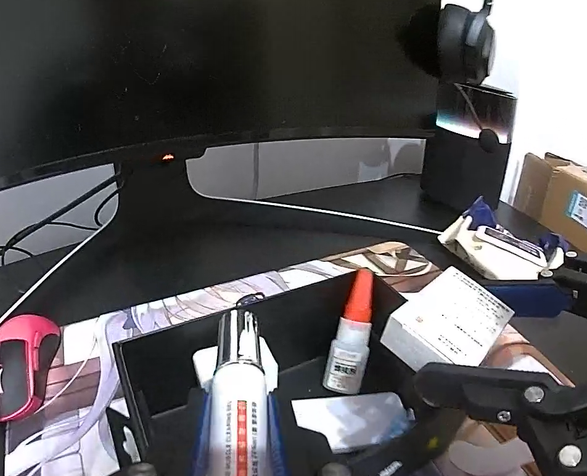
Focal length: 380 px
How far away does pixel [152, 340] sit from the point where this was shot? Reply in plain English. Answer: The depth is 19.4 centimetres.
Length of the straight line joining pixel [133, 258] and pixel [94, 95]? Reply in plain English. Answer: About 21.2 centimetres, straight-line.
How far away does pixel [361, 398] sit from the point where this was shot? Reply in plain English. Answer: About 23.4 centimetres.
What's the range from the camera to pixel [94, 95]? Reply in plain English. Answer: Roughly 23.8 centimetres.
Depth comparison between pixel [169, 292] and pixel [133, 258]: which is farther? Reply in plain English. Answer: Pixel [133, 258].
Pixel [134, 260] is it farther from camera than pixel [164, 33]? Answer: yes
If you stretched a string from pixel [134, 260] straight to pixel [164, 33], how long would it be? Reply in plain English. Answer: My estimate is 25.2 centimetres.
